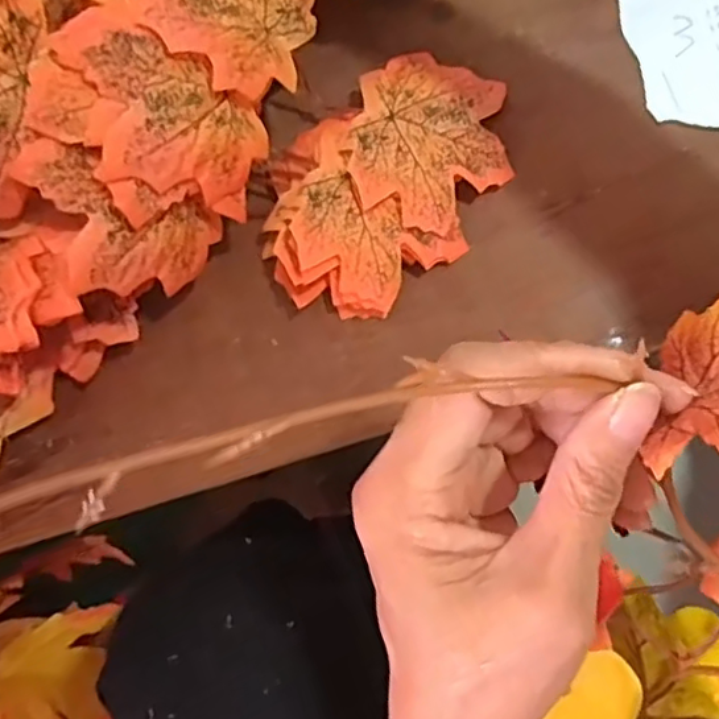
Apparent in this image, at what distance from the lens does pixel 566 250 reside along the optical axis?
0.341m

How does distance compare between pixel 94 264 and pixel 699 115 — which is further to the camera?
pixel 699 115

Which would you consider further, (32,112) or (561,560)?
(32,112)

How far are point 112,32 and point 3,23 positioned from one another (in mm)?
39

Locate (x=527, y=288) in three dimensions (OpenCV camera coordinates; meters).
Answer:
(0.079, -0.034, 0.340)

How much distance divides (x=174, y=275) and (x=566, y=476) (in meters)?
0.196

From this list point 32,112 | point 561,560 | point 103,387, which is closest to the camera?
point 561,560

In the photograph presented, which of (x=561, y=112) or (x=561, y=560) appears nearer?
(x=561, y=560)

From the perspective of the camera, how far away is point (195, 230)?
320 millimetres

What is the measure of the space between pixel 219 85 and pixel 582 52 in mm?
186

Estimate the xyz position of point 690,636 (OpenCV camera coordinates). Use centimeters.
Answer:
(13.0, 10.8, 28.8)

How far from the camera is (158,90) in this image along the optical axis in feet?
0.960

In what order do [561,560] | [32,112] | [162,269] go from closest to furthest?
1. [561,560]
2. [32,112]
3. [162,269]

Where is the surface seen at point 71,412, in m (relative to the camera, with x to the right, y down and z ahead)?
(-0.125, 0.022, 0.341)

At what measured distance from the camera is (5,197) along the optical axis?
0.287 meters

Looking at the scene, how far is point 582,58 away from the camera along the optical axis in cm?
36.1

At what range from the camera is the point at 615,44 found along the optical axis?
360mm

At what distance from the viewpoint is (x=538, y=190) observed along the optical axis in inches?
13.79

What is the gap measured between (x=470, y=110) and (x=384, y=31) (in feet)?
0.221

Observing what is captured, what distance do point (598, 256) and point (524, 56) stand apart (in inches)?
4.46

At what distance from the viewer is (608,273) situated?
1.099 ft

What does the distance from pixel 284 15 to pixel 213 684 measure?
0.891ft

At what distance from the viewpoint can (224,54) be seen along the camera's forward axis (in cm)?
30.1
